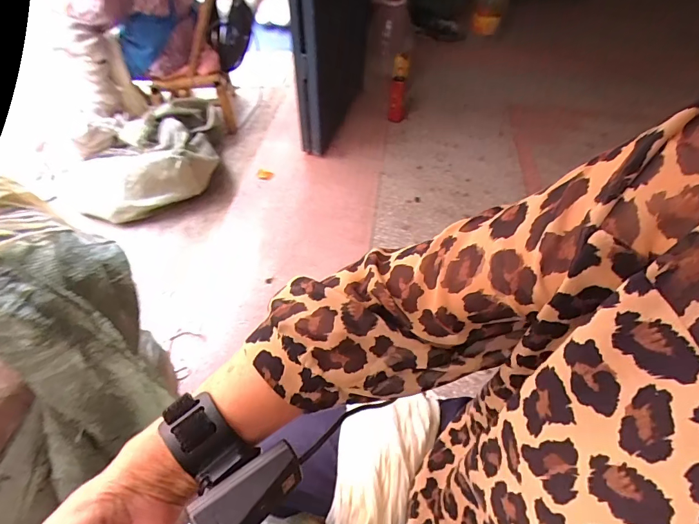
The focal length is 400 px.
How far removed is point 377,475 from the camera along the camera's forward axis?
41.2 centimetres

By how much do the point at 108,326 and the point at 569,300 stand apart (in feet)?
1.843

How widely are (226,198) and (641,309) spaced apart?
1.429 metres

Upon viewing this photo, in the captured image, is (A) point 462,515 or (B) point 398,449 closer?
(A) point 462,515

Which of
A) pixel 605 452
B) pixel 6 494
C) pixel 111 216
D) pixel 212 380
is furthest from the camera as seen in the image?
pixel 111 216

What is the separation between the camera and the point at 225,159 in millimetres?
1631

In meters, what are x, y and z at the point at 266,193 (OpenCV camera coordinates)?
(-0.304, -0.251, 1.452)

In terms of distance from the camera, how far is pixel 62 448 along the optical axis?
1.715 feet

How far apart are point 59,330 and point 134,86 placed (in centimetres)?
138.1

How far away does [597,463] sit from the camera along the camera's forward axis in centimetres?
18.3

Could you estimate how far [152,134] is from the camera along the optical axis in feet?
4.873

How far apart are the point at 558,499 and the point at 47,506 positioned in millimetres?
609

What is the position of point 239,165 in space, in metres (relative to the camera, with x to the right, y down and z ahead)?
(-0.437, -0.382, 1.574)

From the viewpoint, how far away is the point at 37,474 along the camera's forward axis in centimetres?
50.4

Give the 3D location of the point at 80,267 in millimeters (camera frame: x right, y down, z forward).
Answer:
(-375, 8, 553)

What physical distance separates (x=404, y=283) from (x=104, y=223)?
140.5 centimetres

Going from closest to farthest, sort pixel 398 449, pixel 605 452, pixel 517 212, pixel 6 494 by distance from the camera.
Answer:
1. pixel 605 452
2. pixel 517 212
3. pixel 398 449
4. pixel 6 494

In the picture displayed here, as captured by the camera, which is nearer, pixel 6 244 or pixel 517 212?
pixel 517 212

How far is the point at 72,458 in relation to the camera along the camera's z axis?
0.529m

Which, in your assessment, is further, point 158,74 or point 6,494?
point 158,74

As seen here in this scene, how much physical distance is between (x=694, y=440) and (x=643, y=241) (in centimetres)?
7.9

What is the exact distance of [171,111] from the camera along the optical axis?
1464 mm

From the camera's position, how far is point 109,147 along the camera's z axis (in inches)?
55.26
